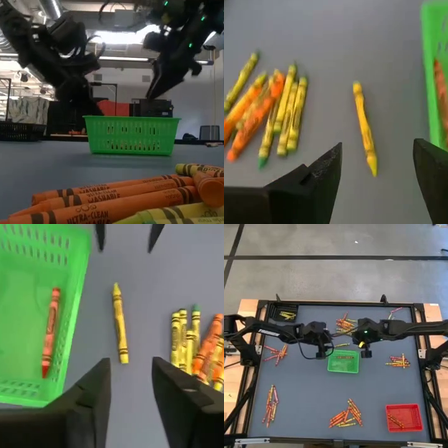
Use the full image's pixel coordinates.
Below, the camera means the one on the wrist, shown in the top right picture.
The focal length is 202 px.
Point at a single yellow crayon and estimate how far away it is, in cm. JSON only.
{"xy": [364, 129], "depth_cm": 18.1}
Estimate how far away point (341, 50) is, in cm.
24.1
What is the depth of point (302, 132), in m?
0.20
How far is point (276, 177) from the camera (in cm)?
18.2
